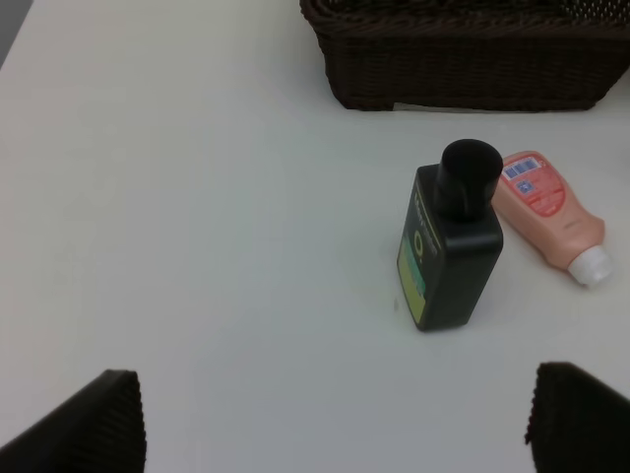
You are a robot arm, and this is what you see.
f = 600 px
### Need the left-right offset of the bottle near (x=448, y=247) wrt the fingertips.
Best guess: 6.9 cm right.

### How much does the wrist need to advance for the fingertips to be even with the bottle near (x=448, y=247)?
Looks like 19.9 cm.

